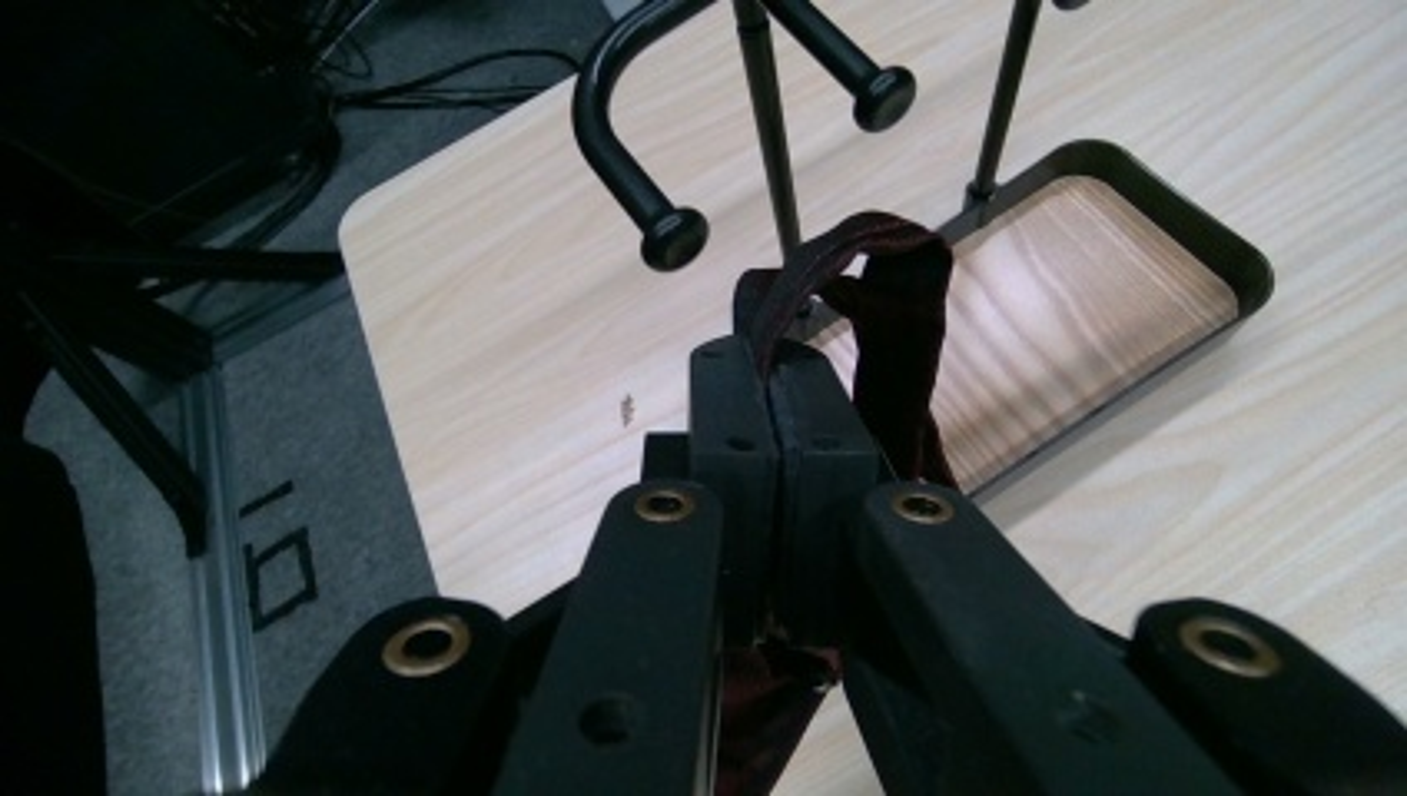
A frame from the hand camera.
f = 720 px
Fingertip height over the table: 18.8 centimeters.
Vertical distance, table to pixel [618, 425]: 0.0 centimeters.
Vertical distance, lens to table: 29.1 centimeters.
